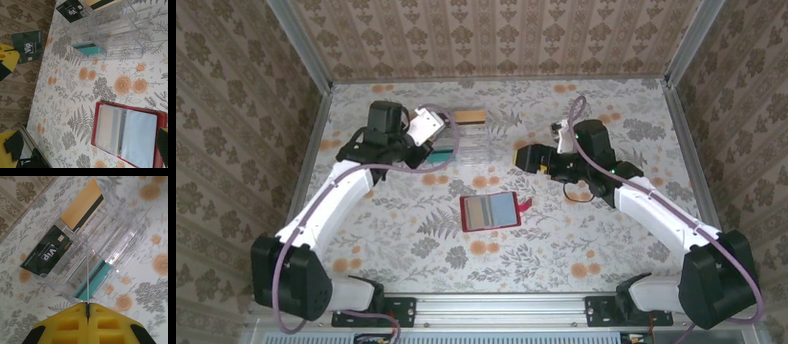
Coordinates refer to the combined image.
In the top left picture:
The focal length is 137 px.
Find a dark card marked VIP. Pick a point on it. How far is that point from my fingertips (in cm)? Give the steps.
Where the fingertips would meet: pixel (90, 135), depth ≈ 9.3 cm
Dark card marked VIP: pixel (28, 47), depth ≈ 26.5 cm
Forward = object depth − fingertip depth = 26.5 − 9.3 = 17.2 cm
Right of the fingertips ≈ -11.9 cm
Down from the fingertips ≈ -10.7 cm
Straight-line distance = √(forward² + right² + down²) = √(17.2² + (-11.9)² + (-10.7)²) = 23.5 cm
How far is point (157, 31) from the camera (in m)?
0.259
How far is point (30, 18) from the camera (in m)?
0.679
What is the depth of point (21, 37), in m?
0.244
